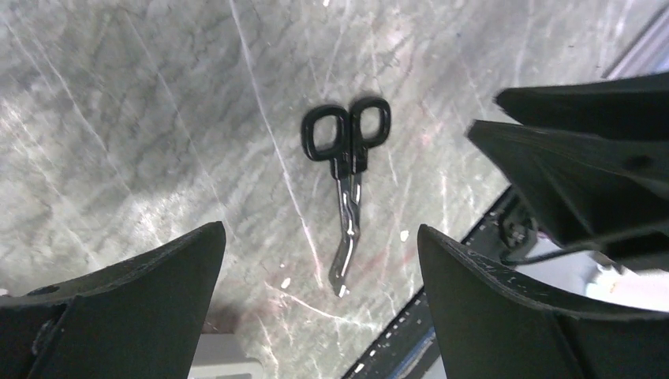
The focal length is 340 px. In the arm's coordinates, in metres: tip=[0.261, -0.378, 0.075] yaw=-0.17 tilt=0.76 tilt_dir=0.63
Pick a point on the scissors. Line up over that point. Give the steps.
Scissors: pixel (345, 153)
Spot straight below the gripper: (265, 189)
Error right in the picture ≈ 0.051 m
Error up in the picture ≈ 0.016 m
Picture right, in the arm's axes = (cos(yaw), sin(yaw)) = (cos(-0.17), sin(-0.17)) = (0.986, -0.169)
Picture up, in the arm's axes = (-sin(yaw), cos(yaw)) = (0.169, 0.986)
Move = error right · picture right + error up · picture up = 0.051 · (0.986, -0.169) + 0.016 · (0.169, 0.986) = (0.053, 0.007) m
Goal = tip + move = (0.261, -0.378) + (0.053, 0.007) = (0.314, -0.371) m
Distance to move = √(0.053² + 0.007²) = 0.053 m
Already lined up (within 0.02 m)? 0.053 ≥ 0.02, so no
